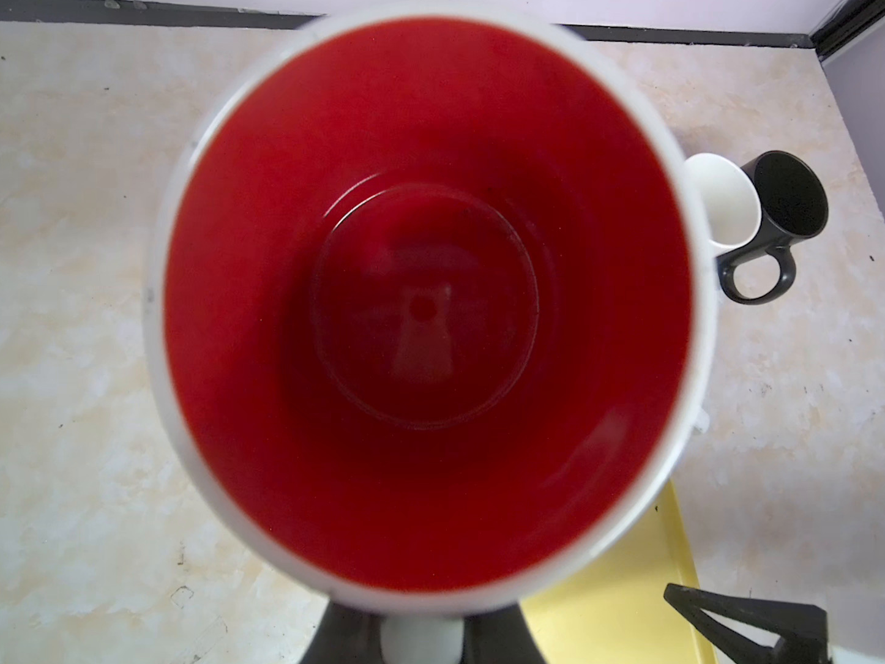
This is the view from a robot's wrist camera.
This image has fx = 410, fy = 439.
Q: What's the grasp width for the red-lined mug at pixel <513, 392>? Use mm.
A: 84mm
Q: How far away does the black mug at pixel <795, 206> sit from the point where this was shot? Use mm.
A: 387mm
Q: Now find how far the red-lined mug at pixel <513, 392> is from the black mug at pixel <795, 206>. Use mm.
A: 440mm
